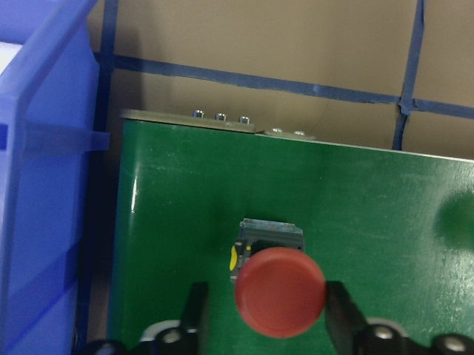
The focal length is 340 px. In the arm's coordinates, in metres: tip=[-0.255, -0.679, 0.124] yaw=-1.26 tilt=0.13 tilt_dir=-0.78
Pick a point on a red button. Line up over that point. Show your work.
Red button: at (280, 286)
Spot straight below the gripper: (265, 301)
Offset right in the image ≈ 0.004 m
Offset up in the image ≈ 0.013 m
Image right, in the arm's axes = (cos(yaw), sin(yaw)) = (cos(-1.26), sin(-1.26)) = (0.306, -0.952)
Image up, in the arm's axes = (-sin(yaw), cos(yaw)) = (0.952, 0.306)
Move = offset right × image right + offset up × image up = 0.004 × (0.306, -0.952) + 0.013 × (0.952, 0.306) = (0.014, 0.000) m
Goal = tip + move = (-0.255, -0.679) + (0.014, 0.000) = (-0.241, -0.679) m
Length of the move = √(0.014² + 0.000²) = 0.014 m
Already lined up (within 0.02 m)? 0.014 < 0.02, so yes
